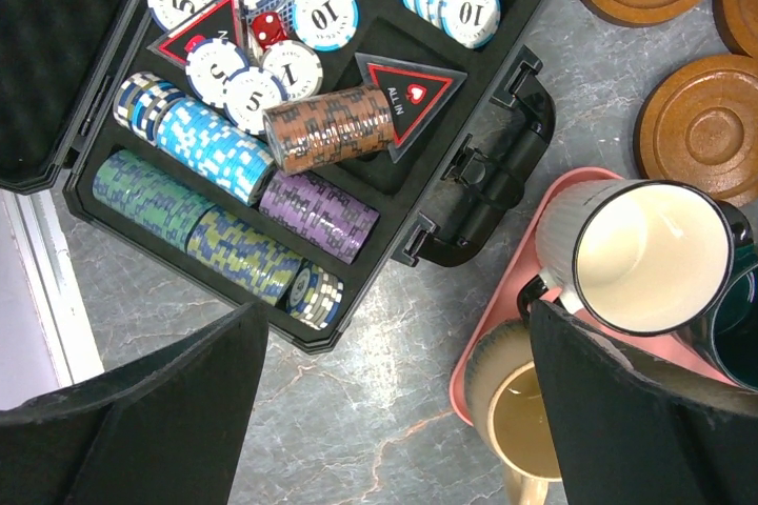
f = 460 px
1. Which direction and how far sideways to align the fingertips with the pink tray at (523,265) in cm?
right by 9.5
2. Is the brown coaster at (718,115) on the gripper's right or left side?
right
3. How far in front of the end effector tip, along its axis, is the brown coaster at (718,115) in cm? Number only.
20.0
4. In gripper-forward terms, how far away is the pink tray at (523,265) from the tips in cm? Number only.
13.2
